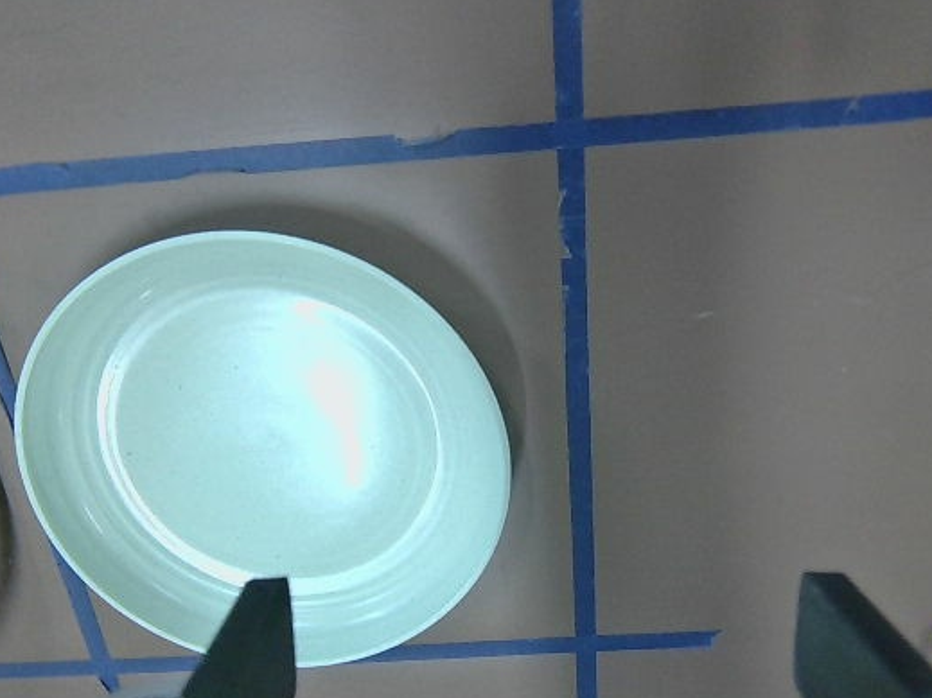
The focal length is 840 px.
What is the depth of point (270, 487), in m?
0.359
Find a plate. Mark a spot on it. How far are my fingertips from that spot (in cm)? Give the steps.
Where the fingertips would meet: at (542, 594), depth ≈ 15.9 cm
Plate: at (246, 410), depth ≈ 34.4 cm
Ahead = object depth - fingertip depth = 34.4 - 15.9 = 18.5 cm
Right of the fingertips ≈ -10.8 cm
Down from the fingertips ≈ -3.1 cm
Total distance = √(ahead² + right² + down²) = √(18.5² + (-10.8)² + (-3.1)²) = 21.6 cm
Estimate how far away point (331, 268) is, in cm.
30.5
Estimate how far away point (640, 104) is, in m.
0.297
